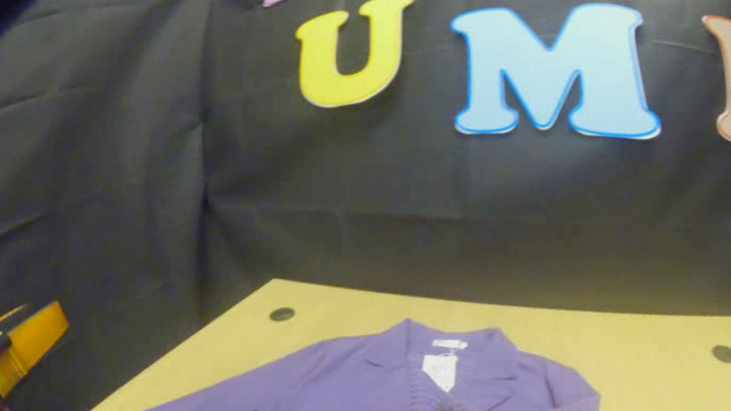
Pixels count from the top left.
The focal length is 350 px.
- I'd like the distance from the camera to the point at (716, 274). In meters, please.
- 0.367 meters
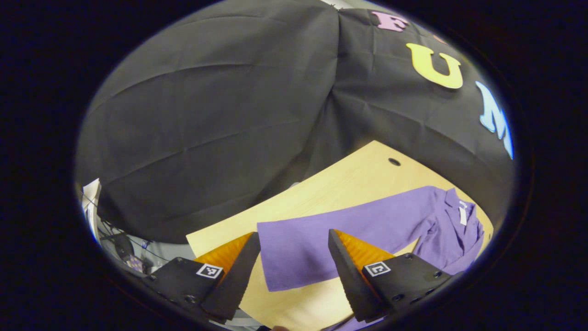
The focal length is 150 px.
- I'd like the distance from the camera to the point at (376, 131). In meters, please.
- 0.783 meters
